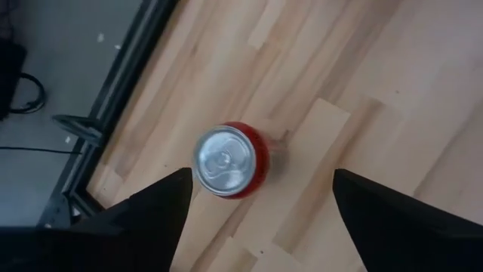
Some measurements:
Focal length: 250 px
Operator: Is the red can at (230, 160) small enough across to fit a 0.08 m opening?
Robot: Yep.
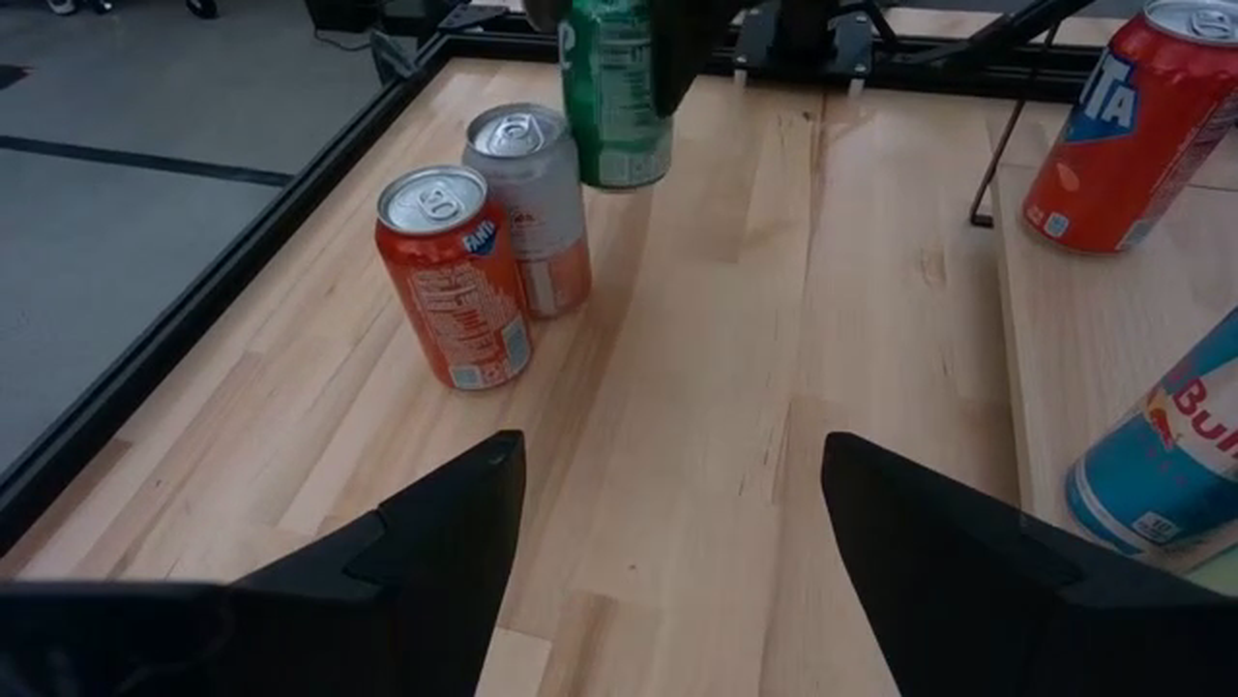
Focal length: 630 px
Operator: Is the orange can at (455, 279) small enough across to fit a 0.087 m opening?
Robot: Yep.
